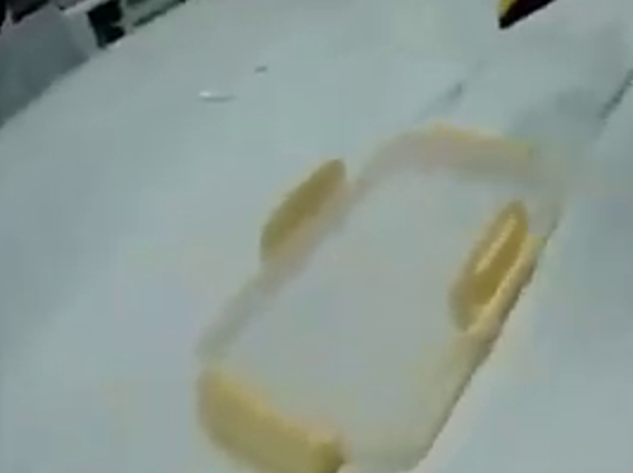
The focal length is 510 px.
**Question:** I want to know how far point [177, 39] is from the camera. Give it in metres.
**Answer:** 0.73

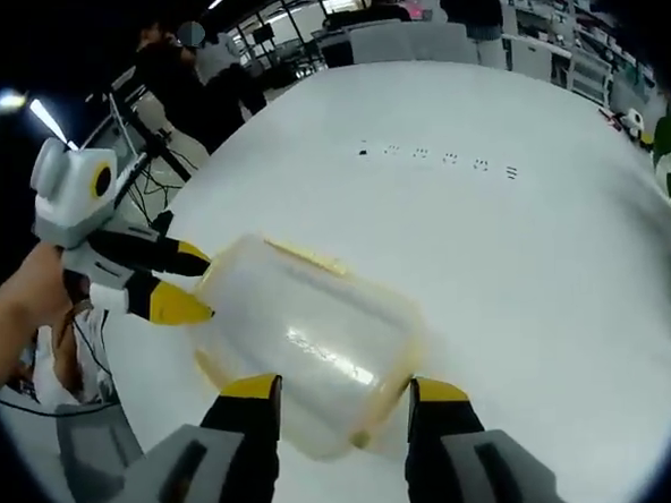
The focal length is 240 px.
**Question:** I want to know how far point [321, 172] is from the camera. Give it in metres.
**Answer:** 0.34

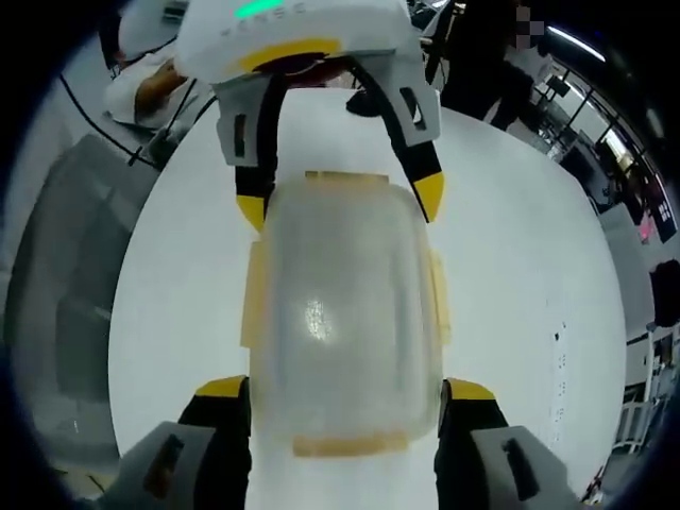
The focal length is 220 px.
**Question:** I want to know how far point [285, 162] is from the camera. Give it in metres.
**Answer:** 0.26

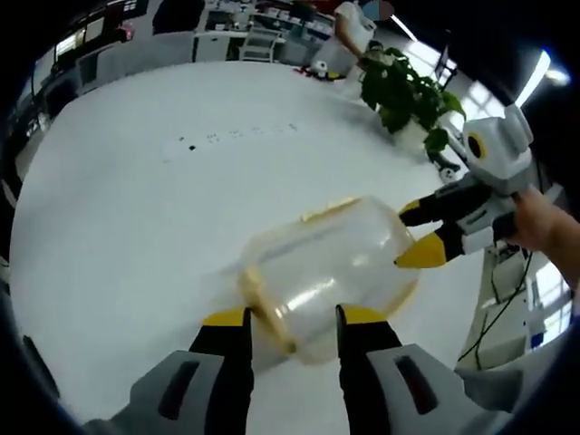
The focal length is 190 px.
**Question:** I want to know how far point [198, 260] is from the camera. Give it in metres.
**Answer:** 0.18

